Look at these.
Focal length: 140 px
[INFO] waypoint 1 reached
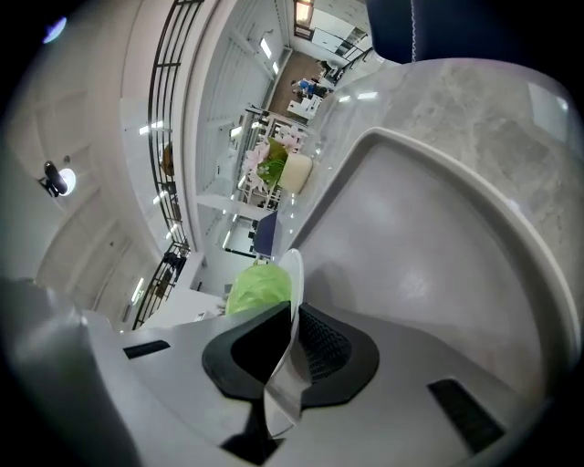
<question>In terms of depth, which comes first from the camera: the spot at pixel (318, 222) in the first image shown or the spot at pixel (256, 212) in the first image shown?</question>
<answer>The spot at pixel (318, 222) in the first image shown</answer>
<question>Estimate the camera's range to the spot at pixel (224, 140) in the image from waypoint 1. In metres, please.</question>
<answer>~3.00 m</answer>
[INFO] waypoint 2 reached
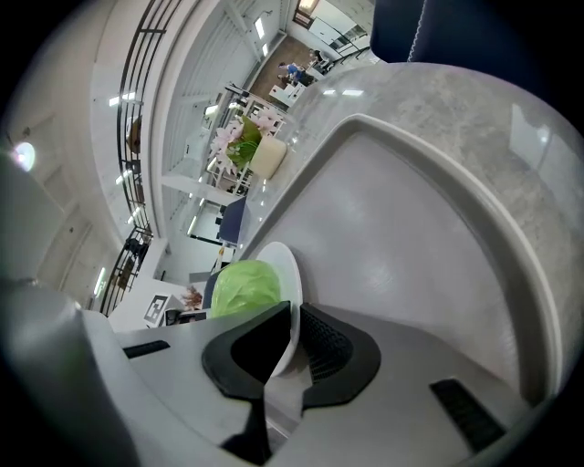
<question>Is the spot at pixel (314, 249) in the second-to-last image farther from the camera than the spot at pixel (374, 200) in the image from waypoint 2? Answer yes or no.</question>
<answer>Yes</answer>
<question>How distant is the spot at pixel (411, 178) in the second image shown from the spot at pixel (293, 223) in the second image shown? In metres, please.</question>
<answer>~0.13 m</answer>
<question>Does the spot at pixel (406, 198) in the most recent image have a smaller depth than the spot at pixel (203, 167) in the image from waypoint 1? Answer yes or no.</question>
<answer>Yes</answer>
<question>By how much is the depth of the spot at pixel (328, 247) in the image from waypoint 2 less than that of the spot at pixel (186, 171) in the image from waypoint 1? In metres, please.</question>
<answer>2.10 m</answer>
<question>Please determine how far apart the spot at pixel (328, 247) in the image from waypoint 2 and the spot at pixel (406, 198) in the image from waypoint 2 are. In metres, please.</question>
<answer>~0.07 m</answer>
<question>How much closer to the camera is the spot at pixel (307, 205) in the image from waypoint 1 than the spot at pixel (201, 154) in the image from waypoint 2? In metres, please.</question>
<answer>1.66 m</answer>
